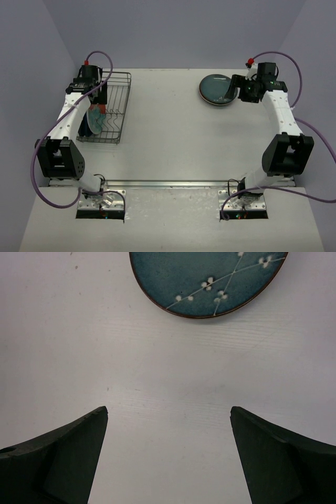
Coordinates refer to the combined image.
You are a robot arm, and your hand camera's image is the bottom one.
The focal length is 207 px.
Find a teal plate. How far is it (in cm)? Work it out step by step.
Position in the image: (204, 273)
Edge pixels: (139, 285), (267, 285)
Apparent span = 267 - 139 = 128 px
Physical span: about 17.0 cm
Distance from the camera = focal length * physical span / apparent span = 207 * 17.0 / 128 = 27.5 cm
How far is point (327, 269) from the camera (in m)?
0.269
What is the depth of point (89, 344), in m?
0.392
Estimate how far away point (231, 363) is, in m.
0.322
